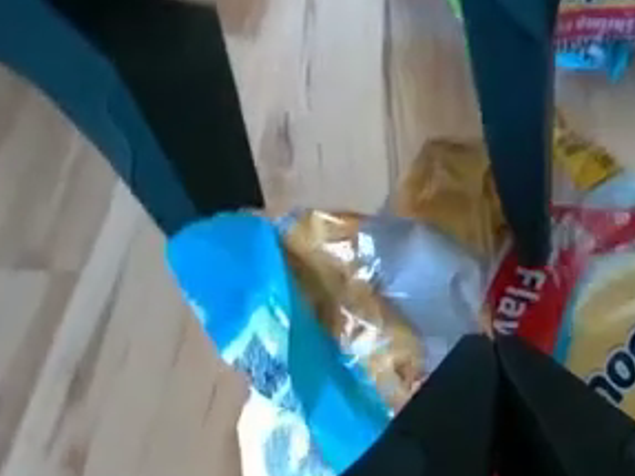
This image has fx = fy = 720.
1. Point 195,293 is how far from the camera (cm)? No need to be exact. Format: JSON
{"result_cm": 12}
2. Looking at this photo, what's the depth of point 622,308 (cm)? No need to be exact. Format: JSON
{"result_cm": 12}
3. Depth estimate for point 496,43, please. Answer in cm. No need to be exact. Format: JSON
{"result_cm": 11}
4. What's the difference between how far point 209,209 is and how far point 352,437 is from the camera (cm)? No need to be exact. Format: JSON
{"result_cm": 2}
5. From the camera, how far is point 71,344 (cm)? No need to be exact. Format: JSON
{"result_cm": 21}
